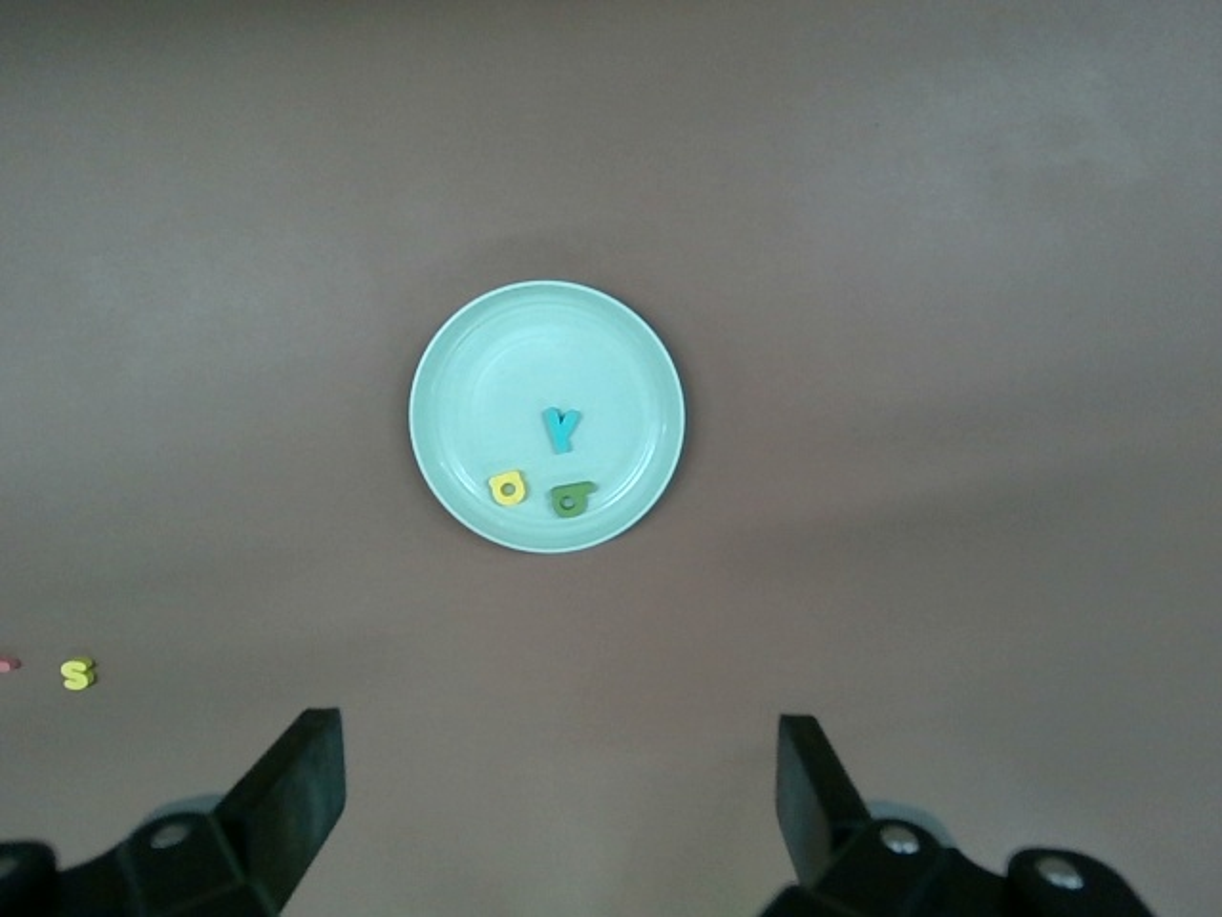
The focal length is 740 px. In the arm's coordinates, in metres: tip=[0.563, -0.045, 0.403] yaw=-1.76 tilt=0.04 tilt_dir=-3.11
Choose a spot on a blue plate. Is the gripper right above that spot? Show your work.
Blue plate: pixel (545, 405)
Going straight down, the gripper lands at: (590, 457)
Error right in the image ~ -0.034 m
Error up in the image ~ 0.039 m
Image right, in the arm's axes = (cos(yaw), sin(yaw)) = (cos(-1.76), sin(-1.76)) = (-0.188, -0.982)
Image up, in the arm's axes = (-sin(yaw), cos(yaw)) = (0.982, -0.188)
Move = error right * image right + error up * image up = -0.034 * (-0.188, -0.982) + 0.039 * (0.982, -0.188) = (0.045, 0.026) m
Target = tip + move = (0.563, -0.045) + (0.045, 0.026) = (0.608, -0.019) m
Distance to move = sqrt(0.045**2 + 0.026**2) = 0.052 m
Lined up (within 0.02 m)? 0.052 >= 0.02, so no
